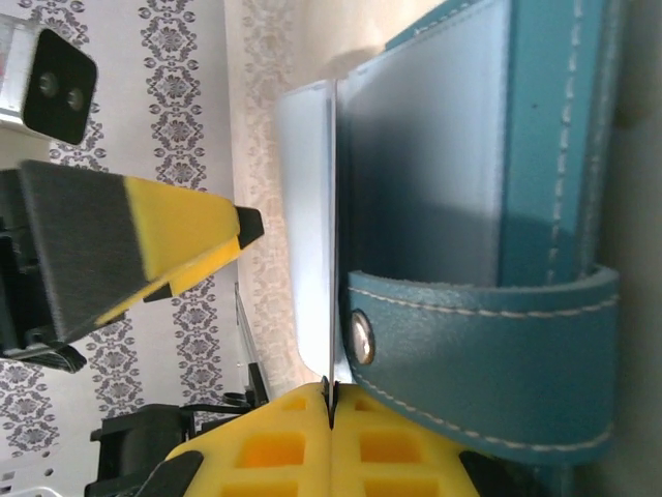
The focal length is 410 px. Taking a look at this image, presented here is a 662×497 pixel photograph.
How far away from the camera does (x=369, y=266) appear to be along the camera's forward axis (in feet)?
0.325

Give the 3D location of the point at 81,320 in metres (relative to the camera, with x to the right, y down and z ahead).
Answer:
(-0.080, 0.022, 0.129)

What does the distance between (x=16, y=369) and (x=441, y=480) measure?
29.82 inches

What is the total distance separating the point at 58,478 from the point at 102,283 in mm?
303

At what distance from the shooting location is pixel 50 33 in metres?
0.166

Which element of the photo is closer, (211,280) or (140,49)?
(140,49)

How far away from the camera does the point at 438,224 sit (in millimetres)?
73

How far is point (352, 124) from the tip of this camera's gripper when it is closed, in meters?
0.069

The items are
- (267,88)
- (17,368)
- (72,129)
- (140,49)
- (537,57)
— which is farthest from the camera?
(17,368)

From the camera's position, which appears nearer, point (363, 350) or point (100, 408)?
point (363, 350)

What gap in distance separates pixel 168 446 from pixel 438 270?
0.366 metres

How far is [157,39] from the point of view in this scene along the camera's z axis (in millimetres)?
541

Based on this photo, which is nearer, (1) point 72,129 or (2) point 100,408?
(1) point 72,129

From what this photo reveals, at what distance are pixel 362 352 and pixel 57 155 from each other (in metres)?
0.622

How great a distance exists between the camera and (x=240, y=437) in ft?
0.223

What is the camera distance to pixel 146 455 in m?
0.345

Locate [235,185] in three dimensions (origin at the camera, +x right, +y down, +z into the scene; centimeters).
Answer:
(-12.7, -8.9, 53.8)

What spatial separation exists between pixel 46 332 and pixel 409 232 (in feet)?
0.424

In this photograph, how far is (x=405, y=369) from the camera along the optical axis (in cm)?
6.3

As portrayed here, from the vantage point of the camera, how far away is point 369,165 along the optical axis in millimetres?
96

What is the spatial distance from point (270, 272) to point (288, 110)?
8.34 inches

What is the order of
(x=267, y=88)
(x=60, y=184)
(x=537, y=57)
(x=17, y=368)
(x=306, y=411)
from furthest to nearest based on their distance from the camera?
1. (x=17, y=368)
2. (x=267, y=88)
3. (x=60, y=184)
4. (x=306, y=411)
5. (x=537, y=57)

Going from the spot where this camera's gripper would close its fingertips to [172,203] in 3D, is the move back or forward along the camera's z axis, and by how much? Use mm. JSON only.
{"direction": "forward", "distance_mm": 43}

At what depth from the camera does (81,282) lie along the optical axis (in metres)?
0.129

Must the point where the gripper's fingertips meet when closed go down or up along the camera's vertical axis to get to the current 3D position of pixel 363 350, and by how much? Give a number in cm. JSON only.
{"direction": "up", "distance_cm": 1.9}

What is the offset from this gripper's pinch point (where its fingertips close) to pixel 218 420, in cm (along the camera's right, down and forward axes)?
(-11.2, 13.1, 30.8)

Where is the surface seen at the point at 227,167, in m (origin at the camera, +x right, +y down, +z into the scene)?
(-0.158, -0.130, 0.616)
